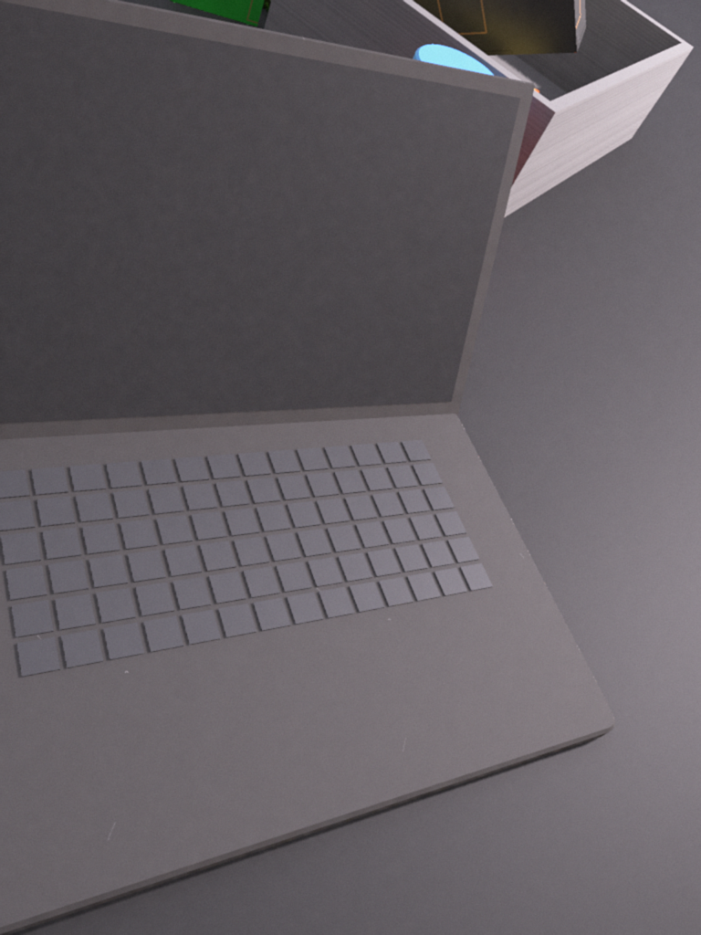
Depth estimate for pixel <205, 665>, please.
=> Around 386 mm
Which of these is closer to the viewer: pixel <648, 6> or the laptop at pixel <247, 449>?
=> The laptop at pixel <247, 449>
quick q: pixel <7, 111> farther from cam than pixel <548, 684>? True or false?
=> False
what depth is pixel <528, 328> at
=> Around 679 mm
